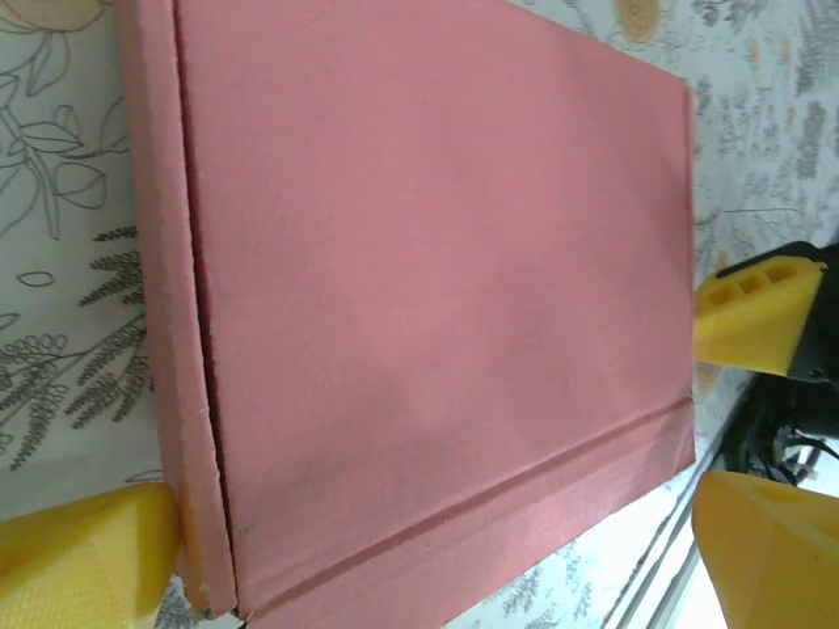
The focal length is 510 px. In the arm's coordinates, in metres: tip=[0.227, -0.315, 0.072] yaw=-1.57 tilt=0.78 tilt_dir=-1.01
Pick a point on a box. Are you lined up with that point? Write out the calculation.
Box: pixel (433, 262)
Spot straight below the gripper: (349, 460)
Gap right in the picture: about 0.026 m
Gap up in the picture: about 0.046 m
Picture right, in the arm's axes = (cos(yaw), sin(yaw)) = (cos(-1.57), sin(-1.57)) = (0.001, -1.000)
Picture up, in the arm's axes = (-sin(yaw), cos(yaw)) = (1.000, 0.001)
Move = gap right * picture right + gap up * picture up = 0.026 * (0.001, -1.000) + 0.046 * (1.000, 0.001) = (0.046, -0.026) m
New position = tip + move = (0.227, -0.315) + (0.046, -0.026) = (0.273, -0.341) m
Distance to move = sqrt(0.046^2 + (-0.026)^2) = 0.053 m
Lined up (within 0.02 m)? 0.053 >= 0.02, so no
